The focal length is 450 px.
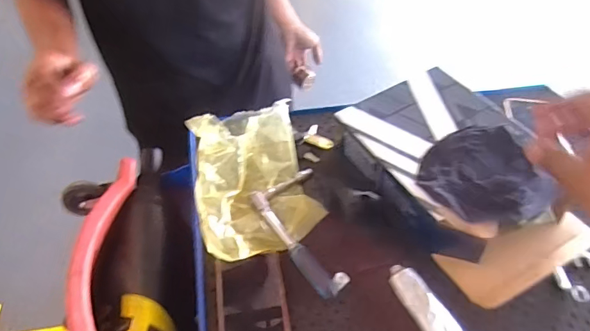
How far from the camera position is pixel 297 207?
2.040ft

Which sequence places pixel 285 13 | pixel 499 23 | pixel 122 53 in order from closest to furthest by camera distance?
1. pixel 122 53
2. pixel 285 13
3. pixel 499 23

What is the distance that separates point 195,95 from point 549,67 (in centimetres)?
107.1

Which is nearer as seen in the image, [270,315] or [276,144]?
[270,315]

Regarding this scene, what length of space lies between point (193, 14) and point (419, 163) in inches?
18.91

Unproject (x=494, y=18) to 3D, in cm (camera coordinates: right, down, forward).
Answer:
(61.2, -45.4, 143.2)

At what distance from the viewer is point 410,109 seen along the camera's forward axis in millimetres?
667

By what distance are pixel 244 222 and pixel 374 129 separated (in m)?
0.222

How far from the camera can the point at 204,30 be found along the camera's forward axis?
32.03 inches

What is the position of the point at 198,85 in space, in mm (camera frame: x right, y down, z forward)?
(-182, -151, 845)

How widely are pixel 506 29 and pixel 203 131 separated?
1.154 metres

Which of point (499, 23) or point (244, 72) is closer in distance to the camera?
point (244, 72)

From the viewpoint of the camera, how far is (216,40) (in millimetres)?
824

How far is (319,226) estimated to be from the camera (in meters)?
0.609

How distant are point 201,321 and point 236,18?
0.538 metres

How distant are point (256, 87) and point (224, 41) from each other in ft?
0.416

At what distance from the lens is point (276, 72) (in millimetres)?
960

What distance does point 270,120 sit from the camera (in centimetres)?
70.6

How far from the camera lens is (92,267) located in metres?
0.563

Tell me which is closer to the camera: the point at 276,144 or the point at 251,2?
the point at 276,144

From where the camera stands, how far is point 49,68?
567mm

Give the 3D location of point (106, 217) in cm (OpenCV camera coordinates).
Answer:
(-26.4, 7.3, 61.7)

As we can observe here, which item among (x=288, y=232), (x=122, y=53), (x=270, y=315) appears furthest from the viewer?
(x=122, y=53)
